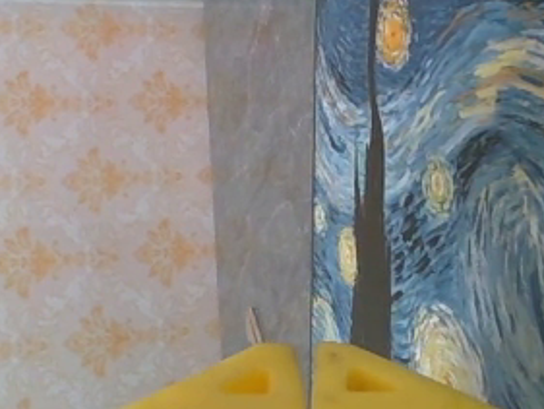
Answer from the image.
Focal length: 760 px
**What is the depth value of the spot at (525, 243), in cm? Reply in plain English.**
Around 11 cm.

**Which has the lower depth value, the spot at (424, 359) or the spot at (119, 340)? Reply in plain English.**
Should be the spot at (424, 359).

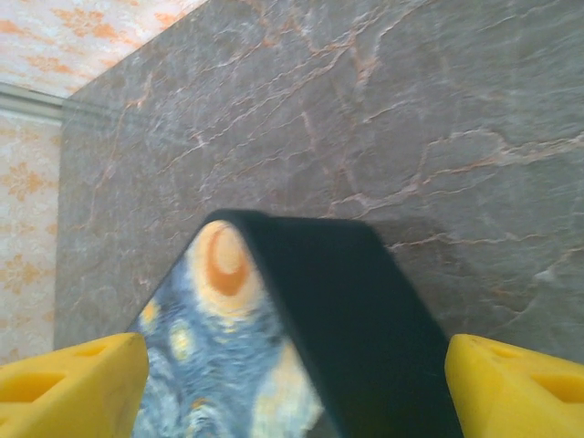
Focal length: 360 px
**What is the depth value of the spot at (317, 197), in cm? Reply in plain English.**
Around 18 cm.

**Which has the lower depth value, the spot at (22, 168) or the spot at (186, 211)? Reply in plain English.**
Should be the spot at (186, 211).

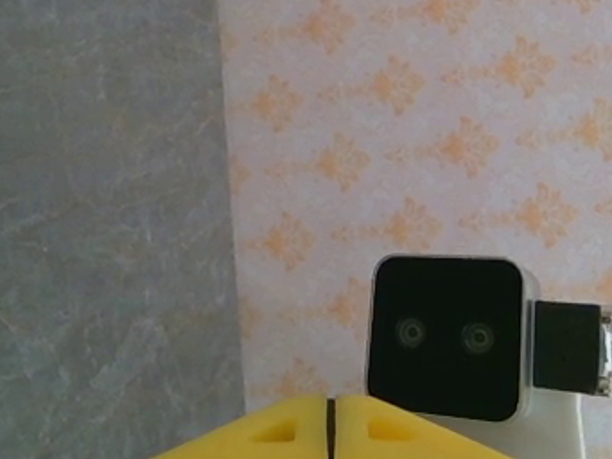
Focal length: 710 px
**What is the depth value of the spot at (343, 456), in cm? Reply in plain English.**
Around 8 cm.

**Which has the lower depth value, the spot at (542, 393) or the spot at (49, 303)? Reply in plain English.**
Should be the spot at (542, 393).

